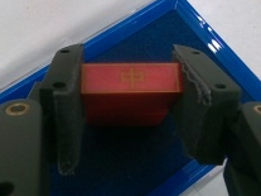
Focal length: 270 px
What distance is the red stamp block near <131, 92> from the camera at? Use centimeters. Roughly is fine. 10 cm
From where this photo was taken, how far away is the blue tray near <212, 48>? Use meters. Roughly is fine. 0.14 m
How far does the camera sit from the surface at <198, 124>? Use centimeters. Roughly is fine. 9 cm
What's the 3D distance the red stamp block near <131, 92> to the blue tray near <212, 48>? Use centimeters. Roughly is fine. 6 cm
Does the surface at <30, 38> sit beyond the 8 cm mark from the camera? Yep
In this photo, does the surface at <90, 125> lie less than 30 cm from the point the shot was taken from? Yep
